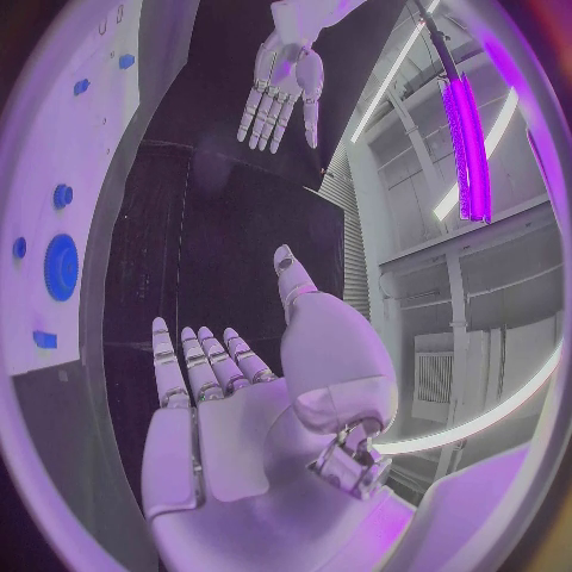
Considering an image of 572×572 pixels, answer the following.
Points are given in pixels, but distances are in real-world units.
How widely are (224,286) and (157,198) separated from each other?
0.463 metres

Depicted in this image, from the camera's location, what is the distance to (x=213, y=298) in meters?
0.711

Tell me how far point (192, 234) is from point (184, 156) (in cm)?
32.1

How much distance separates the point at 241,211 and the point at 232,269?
23.8 cm

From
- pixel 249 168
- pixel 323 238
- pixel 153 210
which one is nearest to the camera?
pixel 153 210

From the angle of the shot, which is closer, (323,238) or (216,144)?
(216,144)

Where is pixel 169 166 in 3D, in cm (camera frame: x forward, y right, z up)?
(56.5, -51.8, 44.9)

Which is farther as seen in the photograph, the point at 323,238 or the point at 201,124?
the point at 323,238

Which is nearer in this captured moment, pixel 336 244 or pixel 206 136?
pixel 206 136

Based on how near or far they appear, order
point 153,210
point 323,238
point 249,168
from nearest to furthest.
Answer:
point 153,210
point 249,168
point 323,238

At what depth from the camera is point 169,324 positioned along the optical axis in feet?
2.040

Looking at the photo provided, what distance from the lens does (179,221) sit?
2.031ft

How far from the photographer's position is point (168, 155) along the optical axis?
55.4 centimetres

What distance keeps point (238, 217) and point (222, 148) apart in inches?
12.06

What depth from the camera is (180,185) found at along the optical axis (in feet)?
1.980

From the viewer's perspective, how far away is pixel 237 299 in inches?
30.06

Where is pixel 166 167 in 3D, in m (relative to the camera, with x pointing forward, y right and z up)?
(0.556, -0.532, 0.443)

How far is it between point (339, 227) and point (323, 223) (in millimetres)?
161

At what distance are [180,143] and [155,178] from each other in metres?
0.181

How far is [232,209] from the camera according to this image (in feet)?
2.400

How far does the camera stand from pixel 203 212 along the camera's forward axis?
666 mm

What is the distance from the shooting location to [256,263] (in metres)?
0.800

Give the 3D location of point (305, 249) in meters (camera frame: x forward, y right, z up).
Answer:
(0.939, 0.150, 0.174)
